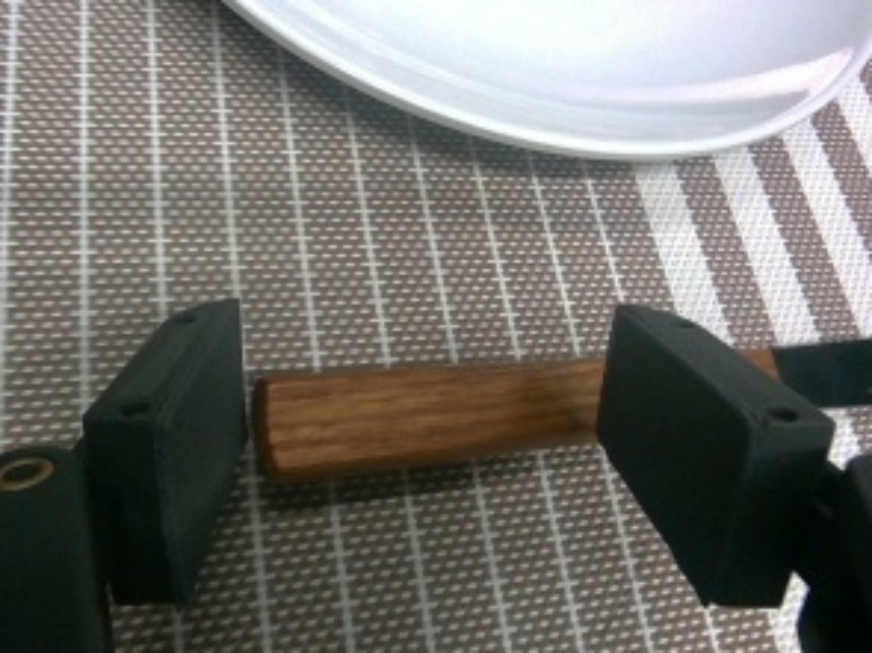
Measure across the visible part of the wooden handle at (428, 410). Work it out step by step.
Actual size ≈ 1.5 cm
Edge pixels: (426, 366), (432, 463)
Size in the image = √((432 - 426)² + (463 - 366)²) = 97 px
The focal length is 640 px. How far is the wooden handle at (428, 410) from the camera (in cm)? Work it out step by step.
Distance = focal length × actual size / size in the image = 640 × 1.5 / 97 = 9.9 cm
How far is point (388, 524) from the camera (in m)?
0.106
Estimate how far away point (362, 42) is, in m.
0.124
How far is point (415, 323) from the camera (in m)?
0.120
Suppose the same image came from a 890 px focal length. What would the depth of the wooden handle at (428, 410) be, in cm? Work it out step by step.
Distance = focal length × actual size / size in the image = 890 × 1.5 / 97 = 13.8 cm
